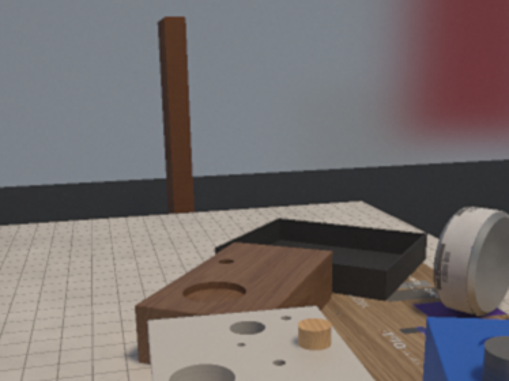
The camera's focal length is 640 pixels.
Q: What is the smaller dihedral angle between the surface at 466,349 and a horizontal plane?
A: 0°
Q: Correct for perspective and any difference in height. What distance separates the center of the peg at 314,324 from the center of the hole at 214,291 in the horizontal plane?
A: 17.6 centimetres
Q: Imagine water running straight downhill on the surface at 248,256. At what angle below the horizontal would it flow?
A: 0°
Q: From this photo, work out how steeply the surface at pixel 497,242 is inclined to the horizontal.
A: 90°
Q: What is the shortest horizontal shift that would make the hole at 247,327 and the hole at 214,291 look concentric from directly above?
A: 15.0 centimetres
